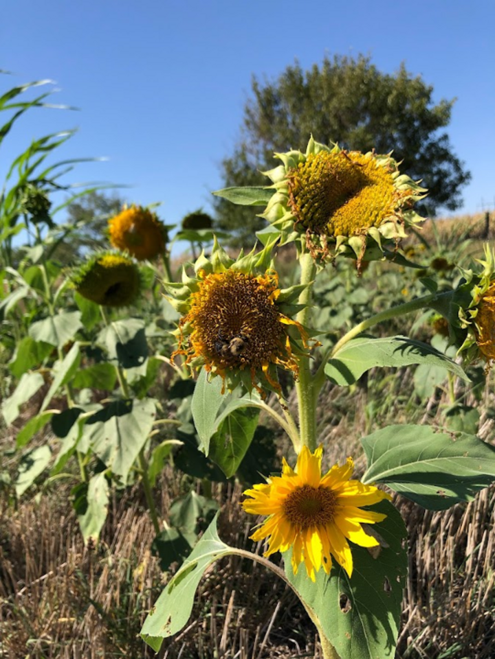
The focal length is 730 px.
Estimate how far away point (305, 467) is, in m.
0.601
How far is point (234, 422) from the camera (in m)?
0.714
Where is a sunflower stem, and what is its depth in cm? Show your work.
Pixel: (305, 362)
Opposite edges: (305, 253), (309, 449)
Apparent size = sqrt((309 - 305)**2 + (449 - 253)**2) = 196 px
True size ~ 17.5 cm
Depth = focal length * true size / apparent size = 730 * 17.5 / 196 = 65.2 cm
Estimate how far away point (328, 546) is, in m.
0.596
